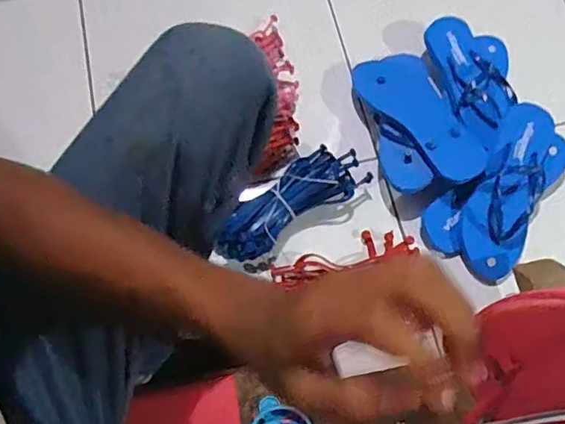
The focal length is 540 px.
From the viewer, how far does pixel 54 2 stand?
87.7cm

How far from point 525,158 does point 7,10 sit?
0.82m

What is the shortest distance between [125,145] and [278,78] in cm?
42.6

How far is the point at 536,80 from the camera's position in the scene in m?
1.08

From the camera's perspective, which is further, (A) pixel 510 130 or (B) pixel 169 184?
(A) pixel 510 130

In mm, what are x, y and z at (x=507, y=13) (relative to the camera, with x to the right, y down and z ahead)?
(437, -386, 1031)

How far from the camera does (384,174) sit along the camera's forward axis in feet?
2.49

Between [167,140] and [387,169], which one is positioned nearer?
[167,140]

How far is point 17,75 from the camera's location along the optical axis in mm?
961

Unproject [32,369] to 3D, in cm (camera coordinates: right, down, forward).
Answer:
(-19.4, 12.3, 42.3)

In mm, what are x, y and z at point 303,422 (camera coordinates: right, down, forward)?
(23, 230, 586)

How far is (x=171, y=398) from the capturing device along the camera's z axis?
1.882 ft

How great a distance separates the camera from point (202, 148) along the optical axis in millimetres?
408

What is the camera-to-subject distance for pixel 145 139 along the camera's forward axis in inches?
16.15

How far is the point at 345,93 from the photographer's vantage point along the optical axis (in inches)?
31.29

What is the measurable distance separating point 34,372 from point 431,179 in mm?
525

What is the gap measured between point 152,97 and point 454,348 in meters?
0.29

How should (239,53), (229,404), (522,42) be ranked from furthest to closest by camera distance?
(522,42) > (229,404) > (239,53)

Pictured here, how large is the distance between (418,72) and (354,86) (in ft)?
0.31

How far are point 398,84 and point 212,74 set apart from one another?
17.88 inches

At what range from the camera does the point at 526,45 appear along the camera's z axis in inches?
41.59

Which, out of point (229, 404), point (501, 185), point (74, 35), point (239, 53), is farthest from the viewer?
point (74, 35)

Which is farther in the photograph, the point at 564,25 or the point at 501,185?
the point at 564,25
